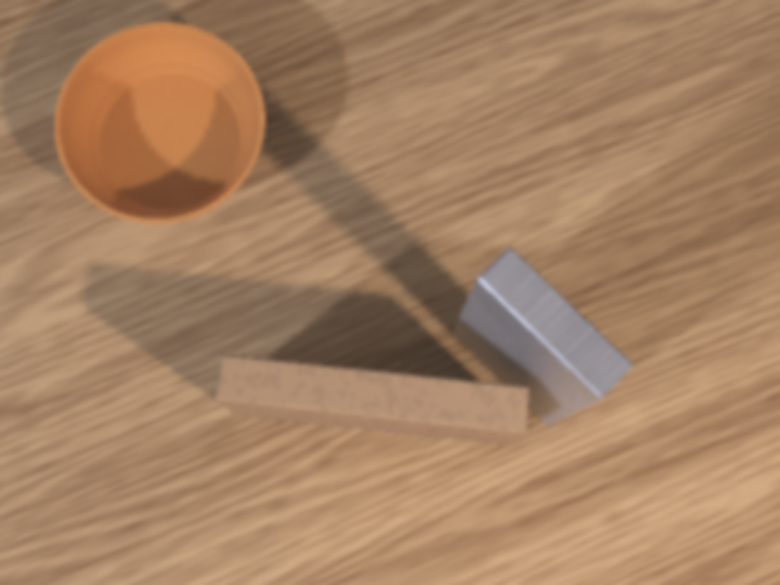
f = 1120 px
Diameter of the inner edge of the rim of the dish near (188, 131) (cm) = 8.0
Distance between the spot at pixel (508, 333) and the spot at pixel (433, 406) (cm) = 3.7
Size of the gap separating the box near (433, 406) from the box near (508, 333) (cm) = 0.5
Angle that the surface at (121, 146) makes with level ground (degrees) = 0
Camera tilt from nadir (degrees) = 11
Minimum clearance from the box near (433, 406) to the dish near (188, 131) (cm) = 6.1
